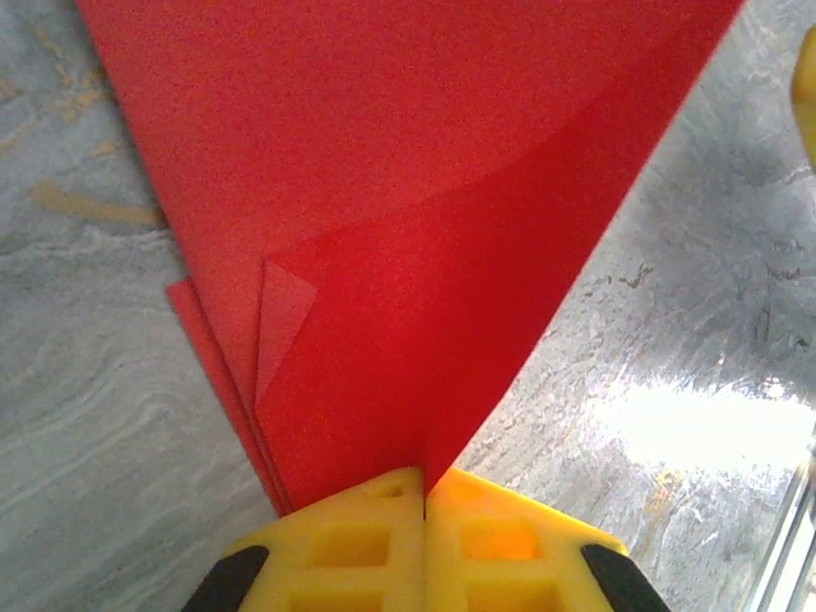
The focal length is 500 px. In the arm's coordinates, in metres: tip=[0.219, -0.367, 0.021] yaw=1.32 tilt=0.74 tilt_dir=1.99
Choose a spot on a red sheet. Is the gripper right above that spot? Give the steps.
Red sheet: pixel (392, 179)
Spot straight below the gripper: (403, 485)
Gap right in the image ≈ -0.003 m
Gap up in the image ≈ 0.059 m
Image right, in the arm's axes = (cos(yaw), sin(yaw)) = (cos(1.32), sin(1.32)) = (0.248, 0.969)
Image up, in the arm's axes = (-sin(yaw), cos(yaw)) = (-0.969, 0.248)
Move = gap right * image right + gap up * image up = -0.003 * (0.248, 0.969) + 0.059 * (-0.969, 0.248) = (-0.058, 0.012) m
Goal = tip + move = (0.219, -0.367) + (-0.058, 0.012) = (0.161, -0.355) m
Length of the move = sqrt((-0.058)^2 + 0.012^2) = 0.059 m
Lined up (within 0.02 m)? 0.059 >= 0.02, so no
